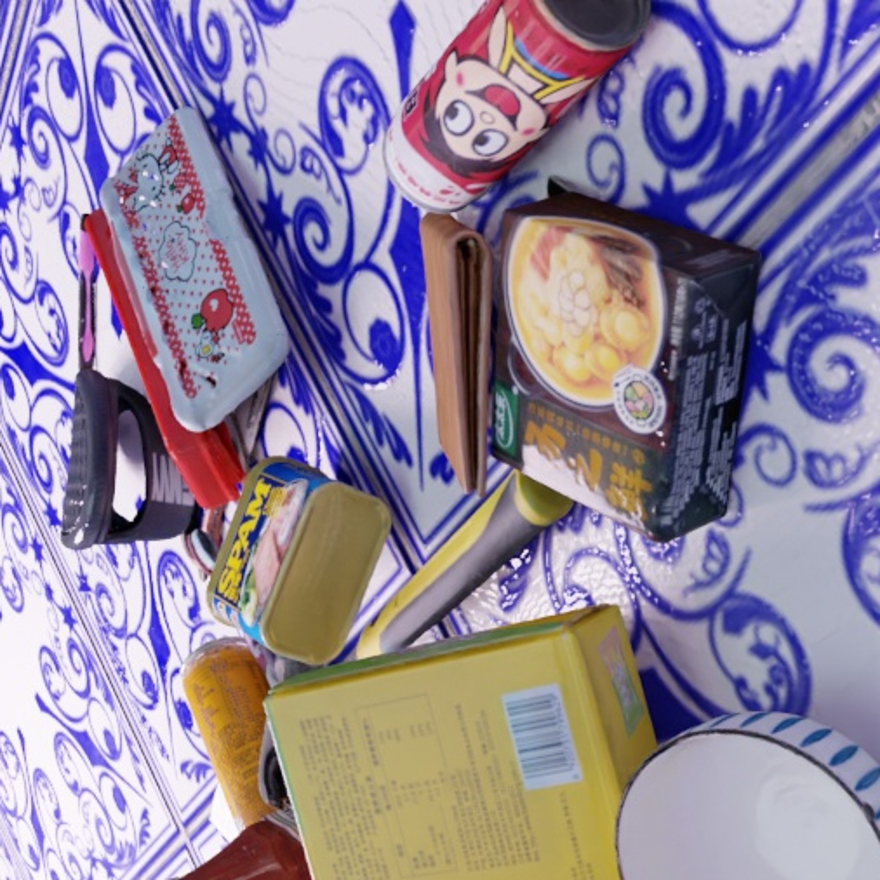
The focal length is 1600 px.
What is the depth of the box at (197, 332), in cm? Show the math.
Edge pixels: (116, 168), (237, 497)
Real size parallel to the image plane ≈ 20.0 cm
Size in the image = √((237 − 116)² + (497 − 168)²) = 351 px
Distance from the camera = focal length × real size / size in the image = 1600 × 20.0 / 351 = 91.2 cm
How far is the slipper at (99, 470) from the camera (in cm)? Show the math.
Edge pixels: (84, 367), (84, 549)
Real size parallel to the image plane ≈ 11.8 cm
Size in the image = 549 − 367 = 182 px
Distance from the camera = focal length × real size / size in the image = 1600 × 11.8 / 182 = 103.7 cm
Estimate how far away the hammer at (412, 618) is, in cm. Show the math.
Edge pixels: (543, 486), (259, 784)
Real size parallel to the image plane ≈ 21.6 cm
Size in the image = √((543 − 259)² + (784 − 486)²) = 412 px
Distance from the camera = focal length × real size / size in the image = 1600 × 21.6 / 412 = 83.9 cm
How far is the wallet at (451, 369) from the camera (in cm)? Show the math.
Edge pixels: (451, 215), (476, 491)
Real size parallel to the image plane ≈ 12.5 cm
Size in the image = √((476 − 451)² + (491 − 215)²) = 277 px
Distance from the camera = focal length × real size / size in the image = 1600 × 12.5 / 277 = 72.2 cm
